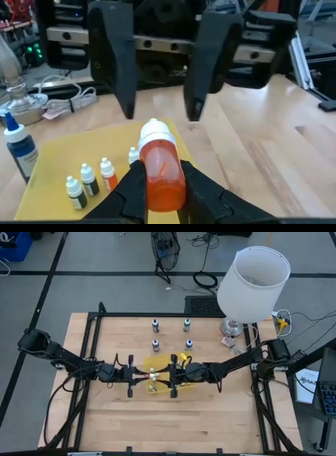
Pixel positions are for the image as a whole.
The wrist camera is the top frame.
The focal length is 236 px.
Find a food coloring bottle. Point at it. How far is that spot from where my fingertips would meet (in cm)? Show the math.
Where the fingertips would meet: pixel (158, 168), depth: about 11.0 cm
Food coloring bottle: pixel (162, 168), depth: about 9.3 cm
Forward = object depth - fingertip depth = 9.3 - 11.0 = -1.7 cm
Right of the fingertips: about 0.0 cm
Down from the fingertips: about -0.3 cm
Straight-line distance = sqrt(forward^2 + right^2 + down^2) = sqrt((-1.7)^2 + 0.0^2 + (-0.3)^2) = 1.7 cm
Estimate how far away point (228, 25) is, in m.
0.149
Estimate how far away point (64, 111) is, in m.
0.557
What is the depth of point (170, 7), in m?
0.164
